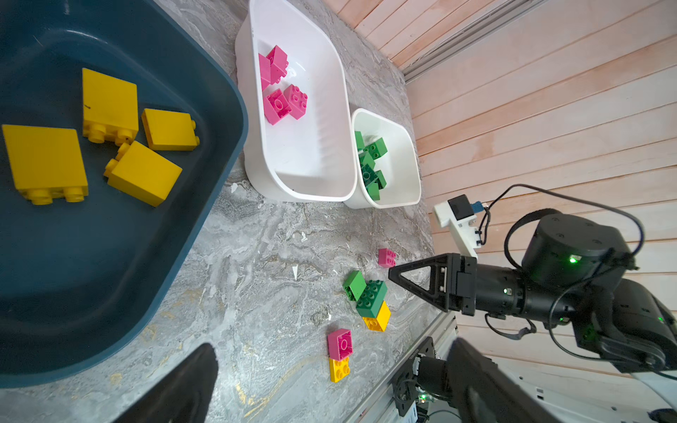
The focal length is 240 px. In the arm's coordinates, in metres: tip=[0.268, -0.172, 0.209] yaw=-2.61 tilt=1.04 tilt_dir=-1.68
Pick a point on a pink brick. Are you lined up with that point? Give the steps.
Pink brick: pixel (386, 257)
Where the gripper would land if lowered straight down: (179, 321)
Error right in the picture ≈ 0.351 m
Error up in the picture ≈ 0.087 m
Picture right, in the arm's axes = (cos(yaw), sin(yaw)) = (cos(-2.61), sin(-2.61)) = (-0.862, -0.507)
Picture up, in the arm's axes = (-sin(yaw), cos(yaw)) = (0.507, -0.862)
Move = error right * picture right + error up * picture up = 0.351 * (-0.862, -0.507) + 0.087 * (0.507, -0.862) = (-0.258, -0.253) m
Target = tip + move = (0.268, -0.172) + (-0.258, -0.253) = (0.010, -0.425) m
Length of the move = sqrt((-0.258)^2 + (-0.253)^2) = 0.361 m
Lined up (within 0.02 m)? 0.361 >= 0.02, so no
